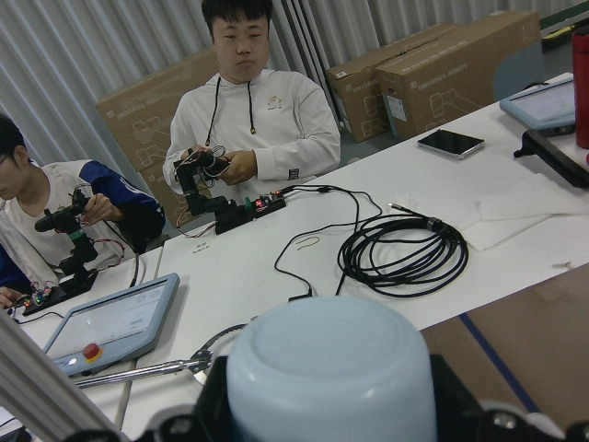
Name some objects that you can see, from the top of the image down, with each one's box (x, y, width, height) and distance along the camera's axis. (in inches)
cardboard box: [375, 11, 169, 128], 98.2 in
cardboard box: [327, 23, 132, 119], 112.4 in
cardboard box: [97, 49, 121, 175], 105.3 in
smartphone: [418, 129, 67, 30], 39.7 in
black plastic stand: [514, 130, 75, 59], 33.7 in
white paper sheet: [461, 174, 128, 77], 30.0 in
coiled black cable: [338, 205, 130, 92], 28.8 in
cardboard box: [422, 264, 167, 166], 18.5 in

